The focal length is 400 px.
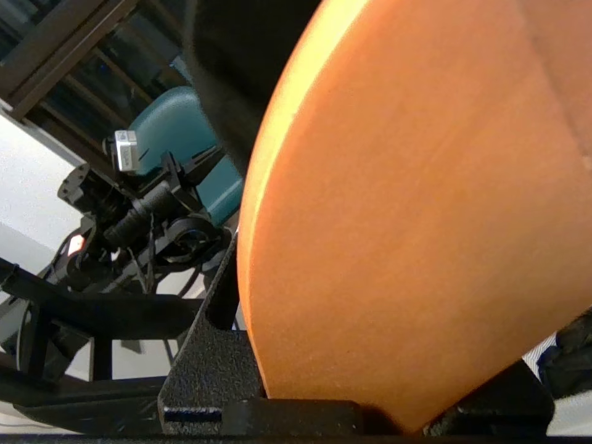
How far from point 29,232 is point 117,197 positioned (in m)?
1.138

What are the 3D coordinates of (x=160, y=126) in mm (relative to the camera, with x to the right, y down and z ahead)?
(-473, -333, 1394)

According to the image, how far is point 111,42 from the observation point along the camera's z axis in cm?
132.5

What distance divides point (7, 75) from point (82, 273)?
1.087m

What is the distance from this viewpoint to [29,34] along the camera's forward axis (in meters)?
1.247

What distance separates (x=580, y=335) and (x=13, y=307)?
987mm

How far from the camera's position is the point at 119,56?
53.24 inches

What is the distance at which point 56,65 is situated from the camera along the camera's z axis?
127.1 centimetres

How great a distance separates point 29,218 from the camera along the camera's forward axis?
139.9 centimetres

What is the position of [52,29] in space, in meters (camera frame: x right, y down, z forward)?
(-0.768, -0.607, 1.255)

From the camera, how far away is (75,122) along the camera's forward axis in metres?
1.389

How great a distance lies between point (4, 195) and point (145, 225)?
110.2cm

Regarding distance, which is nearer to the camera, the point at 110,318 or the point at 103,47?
the point at 110,318

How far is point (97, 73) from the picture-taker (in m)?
1.342

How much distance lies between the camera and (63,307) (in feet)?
0.964

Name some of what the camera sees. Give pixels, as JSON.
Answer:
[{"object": "hanger", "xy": [429, 234]}]
